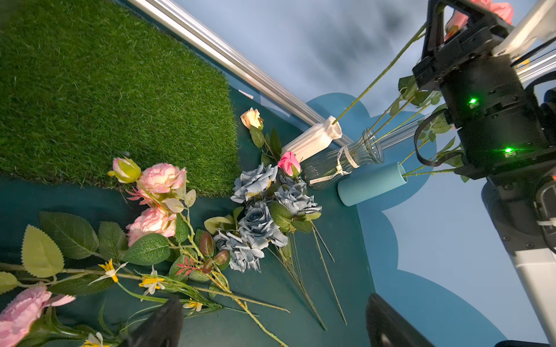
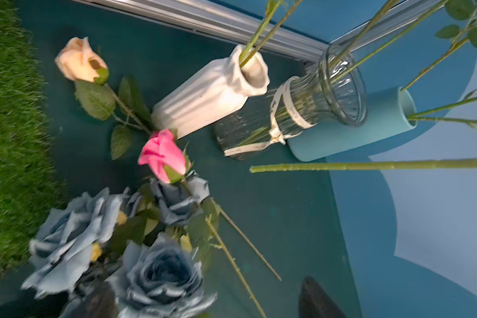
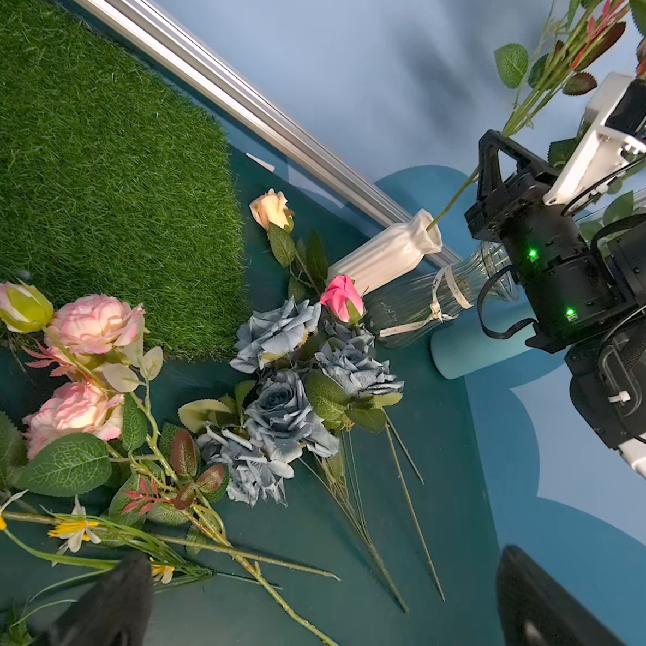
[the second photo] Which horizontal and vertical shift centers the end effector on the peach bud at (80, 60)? Left 0.142 meters and up 0.013 meters.
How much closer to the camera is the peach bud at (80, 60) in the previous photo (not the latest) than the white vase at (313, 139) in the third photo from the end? 0.144 meters.
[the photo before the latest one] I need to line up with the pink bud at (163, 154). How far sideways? Left 0.046 meters.
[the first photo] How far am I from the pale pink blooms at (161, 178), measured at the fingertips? About 0.225 meters.
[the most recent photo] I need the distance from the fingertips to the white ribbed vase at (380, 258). About 0.393 meters.
